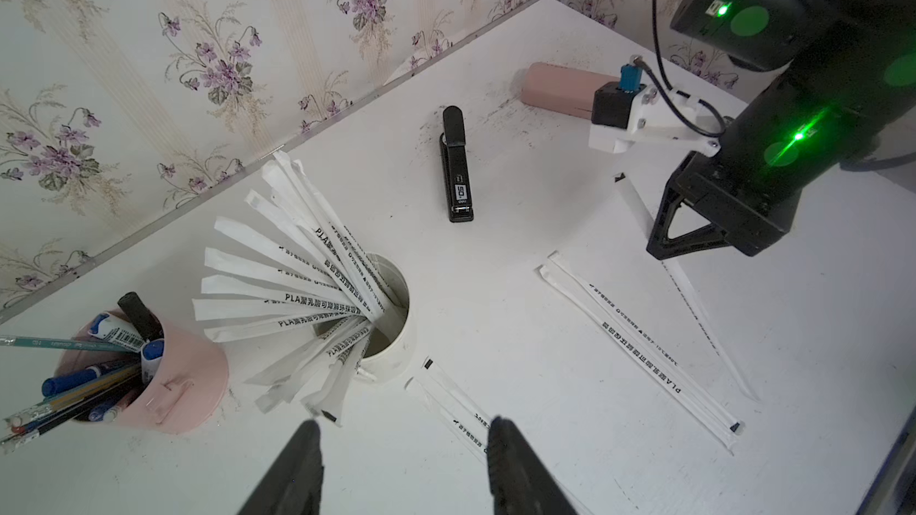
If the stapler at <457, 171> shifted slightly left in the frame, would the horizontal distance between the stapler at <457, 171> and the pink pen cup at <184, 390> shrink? yes
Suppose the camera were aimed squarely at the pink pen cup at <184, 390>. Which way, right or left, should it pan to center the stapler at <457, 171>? right
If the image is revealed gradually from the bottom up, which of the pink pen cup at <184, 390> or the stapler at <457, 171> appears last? the stapler
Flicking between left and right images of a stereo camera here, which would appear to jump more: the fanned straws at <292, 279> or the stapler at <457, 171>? the fanned straws
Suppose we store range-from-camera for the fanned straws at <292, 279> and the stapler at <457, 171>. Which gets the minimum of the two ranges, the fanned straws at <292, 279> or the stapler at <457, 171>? the fanned straws
